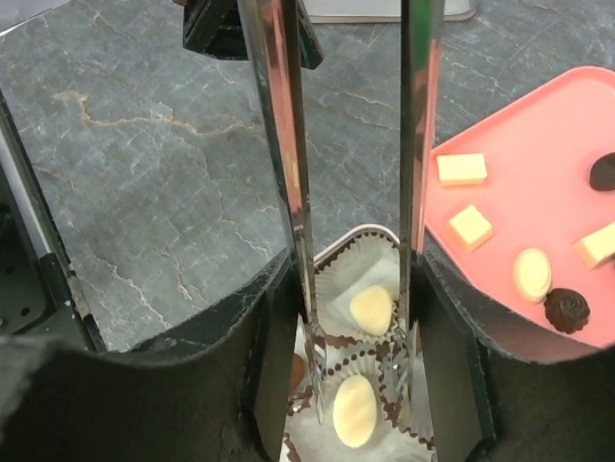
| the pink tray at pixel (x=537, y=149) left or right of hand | right |
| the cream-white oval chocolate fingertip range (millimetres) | 147 |
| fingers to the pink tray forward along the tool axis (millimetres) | 182 |
